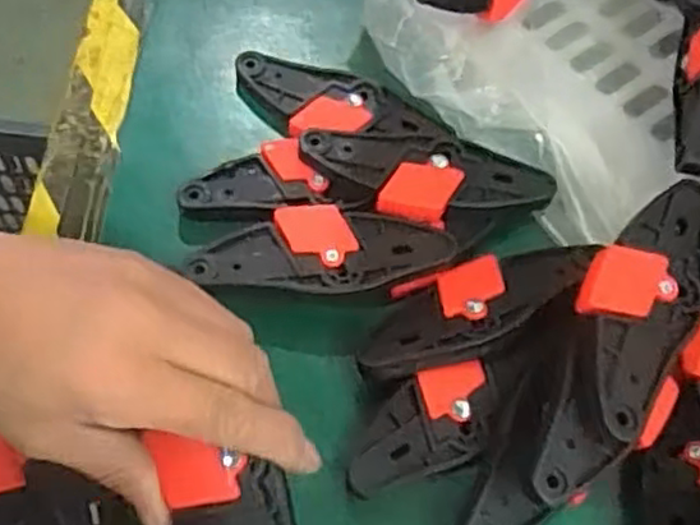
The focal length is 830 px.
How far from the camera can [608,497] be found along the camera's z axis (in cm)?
36.9

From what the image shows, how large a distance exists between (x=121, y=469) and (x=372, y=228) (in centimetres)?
16.8

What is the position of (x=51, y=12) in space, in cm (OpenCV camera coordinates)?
(-53.7, -45.0, 143.6)

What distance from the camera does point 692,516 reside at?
0.36 metres

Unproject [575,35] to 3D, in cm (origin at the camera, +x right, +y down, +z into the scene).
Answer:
(12.6, -12.7, 46.5)

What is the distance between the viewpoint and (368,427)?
0.37 m

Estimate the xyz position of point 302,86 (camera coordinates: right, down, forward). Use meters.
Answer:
(-0.027, -0.098, 0.455)

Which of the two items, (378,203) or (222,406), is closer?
(222,406)

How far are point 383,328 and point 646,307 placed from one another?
4.49 inches

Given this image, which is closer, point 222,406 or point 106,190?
point 222,406

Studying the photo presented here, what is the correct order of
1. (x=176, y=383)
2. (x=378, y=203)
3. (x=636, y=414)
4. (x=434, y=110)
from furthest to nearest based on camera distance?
1. (x=434, y=110)
2. (x=378, y=203)
3. (x=636, y=414)
4. (x=176, y=383)

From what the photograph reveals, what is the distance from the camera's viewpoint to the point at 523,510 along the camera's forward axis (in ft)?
1.15

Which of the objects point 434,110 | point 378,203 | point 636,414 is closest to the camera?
point 636,414

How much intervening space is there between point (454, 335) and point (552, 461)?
6.9 centimetres

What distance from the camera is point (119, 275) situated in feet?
0.95

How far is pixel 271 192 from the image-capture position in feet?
1.37

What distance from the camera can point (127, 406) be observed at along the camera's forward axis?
274 millimetres

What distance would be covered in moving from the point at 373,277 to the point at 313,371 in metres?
0.05

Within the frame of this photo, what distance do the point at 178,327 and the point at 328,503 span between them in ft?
0.39

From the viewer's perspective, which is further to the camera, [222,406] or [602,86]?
[602,86]

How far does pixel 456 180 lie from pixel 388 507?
0.514 ft

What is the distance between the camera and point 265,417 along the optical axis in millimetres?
299

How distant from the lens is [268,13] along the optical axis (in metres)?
0.49
